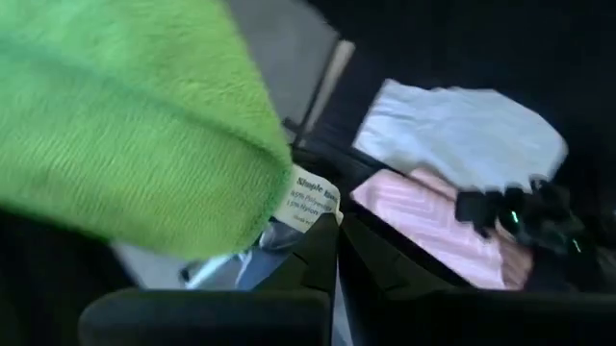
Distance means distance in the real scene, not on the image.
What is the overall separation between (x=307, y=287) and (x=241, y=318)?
0.026 metres

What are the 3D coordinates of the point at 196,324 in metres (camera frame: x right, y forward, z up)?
(-0.013, 0.035, -0.017)

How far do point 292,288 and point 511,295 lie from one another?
3.6cm

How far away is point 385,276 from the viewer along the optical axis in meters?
0.063

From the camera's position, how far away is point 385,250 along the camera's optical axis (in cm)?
7.6

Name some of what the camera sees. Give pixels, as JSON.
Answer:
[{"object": "gripped towel", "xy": [126, 126]}]

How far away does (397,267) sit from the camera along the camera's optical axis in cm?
6.7

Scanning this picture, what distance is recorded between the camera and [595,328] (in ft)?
0.119

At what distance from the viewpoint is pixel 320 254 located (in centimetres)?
7.3

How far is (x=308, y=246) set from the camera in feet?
0.253

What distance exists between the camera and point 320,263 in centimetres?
6.8

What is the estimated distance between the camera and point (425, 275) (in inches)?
2.53

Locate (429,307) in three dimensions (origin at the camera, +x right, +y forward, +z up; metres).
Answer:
(0.016, 0.042, -0.018)

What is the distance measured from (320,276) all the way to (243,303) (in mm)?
31
